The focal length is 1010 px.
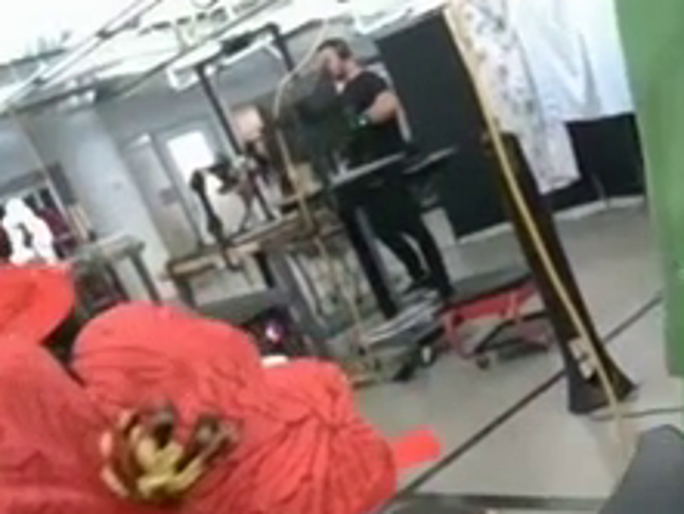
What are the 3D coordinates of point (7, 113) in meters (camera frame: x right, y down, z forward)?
(-1.411, -0.625, 4.965)

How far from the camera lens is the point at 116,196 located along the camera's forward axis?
5.050m

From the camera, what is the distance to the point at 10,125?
4978 mm

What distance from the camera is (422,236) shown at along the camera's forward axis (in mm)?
4554

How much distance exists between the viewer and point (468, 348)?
4.667 meters

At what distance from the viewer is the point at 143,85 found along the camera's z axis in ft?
16.363

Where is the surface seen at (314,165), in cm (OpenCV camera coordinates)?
(-9.5, -39.7, 459.5)

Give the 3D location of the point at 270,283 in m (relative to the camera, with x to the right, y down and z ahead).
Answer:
(-0.298, 0.125, 4.878)

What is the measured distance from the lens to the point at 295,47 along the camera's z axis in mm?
4881

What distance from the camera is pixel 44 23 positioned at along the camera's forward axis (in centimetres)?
493.1

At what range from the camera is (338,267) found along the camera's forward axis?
15.457 ft

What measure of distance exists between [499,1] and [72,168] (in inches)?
82.44

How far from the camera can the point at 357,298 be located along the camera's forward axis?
4.715m
